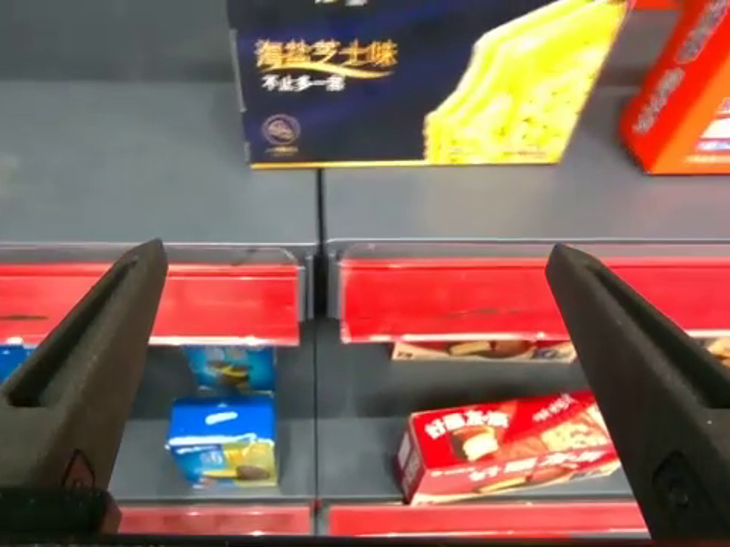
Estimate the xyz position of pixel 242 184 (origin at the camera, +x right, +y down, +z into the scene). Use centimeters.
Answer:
(-6.1, -4.4, 24.2)

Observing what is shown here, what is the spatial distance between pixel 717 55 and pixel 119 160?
0.281 m

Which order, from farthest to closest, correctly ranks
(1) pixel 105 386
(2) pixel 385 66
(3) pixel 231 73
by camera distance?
(3) pixel 231 73 → (2) pixel 385 66 → (1) pixel 105 386

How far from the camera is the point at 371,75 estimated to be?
0.220m

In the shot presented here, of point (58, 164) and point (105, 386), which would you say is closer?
point (105, 386)

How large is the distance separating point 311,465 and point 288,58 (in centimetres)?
46.5

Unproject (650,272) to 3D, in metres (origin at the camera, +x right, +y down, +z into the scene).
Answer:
(0.126, 0.000, 0.232)

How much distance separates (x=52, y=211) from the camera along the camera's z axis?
0.730 feet

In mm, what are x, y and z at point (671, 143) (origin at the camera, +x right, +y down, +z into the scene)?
(148, -63, 252)

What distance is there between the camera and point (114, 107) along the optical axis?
27.5 centimetres

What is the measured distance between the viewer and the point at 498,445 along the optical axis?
484 mm

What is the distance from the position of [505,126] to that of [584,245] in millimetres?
68

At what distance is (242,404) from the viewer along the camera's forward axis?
0.459 m

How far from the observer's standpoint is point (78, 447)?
0.074 metres

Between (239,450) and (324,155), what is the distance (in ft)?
1.053

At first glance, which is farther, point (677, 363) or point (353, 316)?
point (353, 316)

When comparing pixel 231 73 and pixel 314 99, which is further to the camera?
pixel 231 73

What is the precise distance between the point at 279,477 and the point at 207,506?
0.265 feet

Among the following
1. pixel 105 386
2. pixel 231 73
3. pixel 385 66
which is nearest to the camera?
pixel 105 386

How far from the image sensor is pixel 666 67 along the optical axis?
0.822 ft

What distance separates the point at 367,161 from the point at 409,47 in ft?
0.195

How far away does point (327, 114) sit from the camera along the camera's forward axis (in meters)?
0.232

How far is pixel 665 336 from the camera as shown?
0.096 metres
